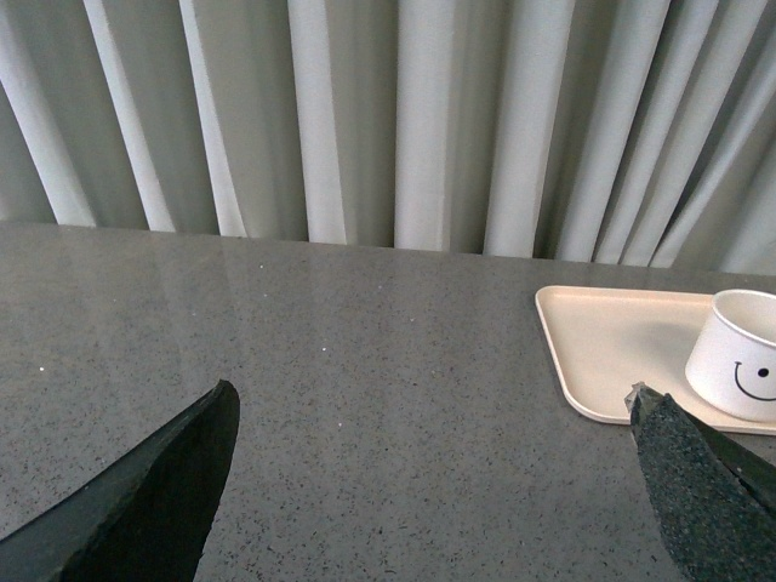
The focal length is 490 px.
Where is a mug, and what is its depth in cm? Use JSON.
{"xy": [731, 364], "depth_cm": 40.2}
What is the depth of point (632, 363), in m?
0.49
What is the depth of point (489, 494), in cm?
35.6
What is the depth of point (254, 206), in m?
0.70
